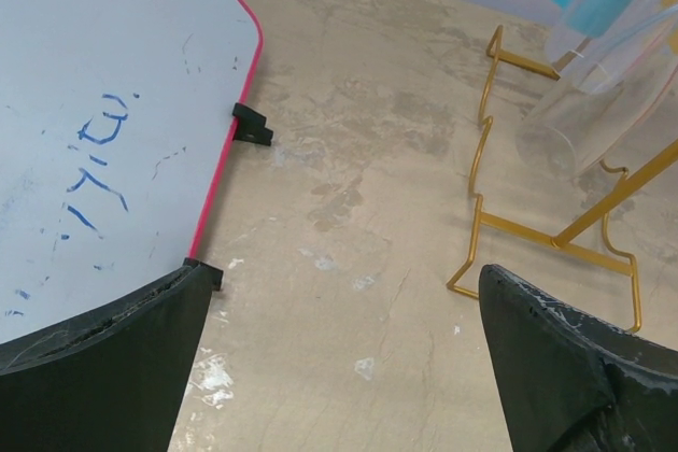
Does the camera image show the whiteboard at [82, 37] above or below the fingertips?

Above

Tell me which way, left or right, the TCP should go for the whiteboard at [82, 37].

Left

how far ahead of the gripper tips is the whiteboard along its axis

195 mm

